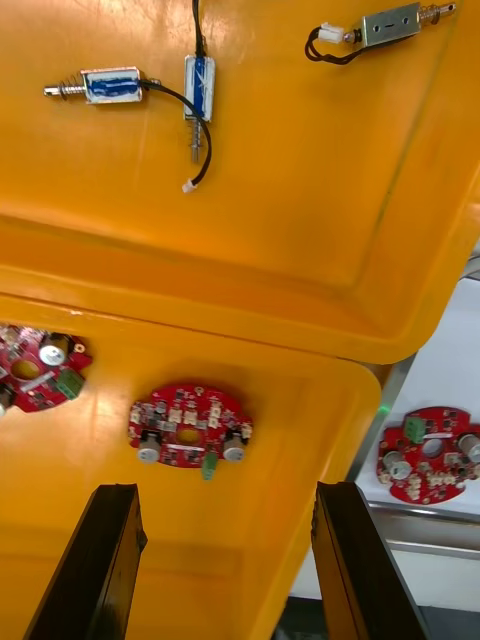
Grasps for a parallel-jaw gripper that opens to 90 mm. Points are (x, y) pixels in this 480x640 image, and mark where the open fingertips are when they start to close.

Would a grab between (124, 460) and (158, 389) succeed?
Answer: No

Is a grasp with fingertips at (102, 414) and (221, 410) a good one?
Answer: No

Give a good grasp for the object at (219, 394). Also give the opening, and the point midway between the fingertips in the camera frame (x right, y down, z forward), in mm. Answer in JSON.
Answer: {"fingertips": [[216, 480], [258, 394]], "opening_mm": 89, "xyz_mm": [5, 100, 305]}

